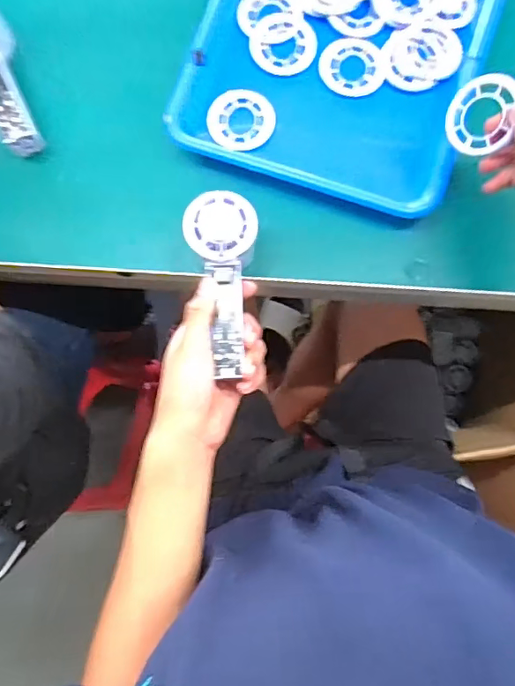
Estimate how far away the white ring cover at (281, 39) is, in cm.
47.2
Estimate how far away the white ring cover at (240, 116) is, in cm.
46.5
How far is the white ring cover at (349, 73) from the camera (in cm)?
47.0
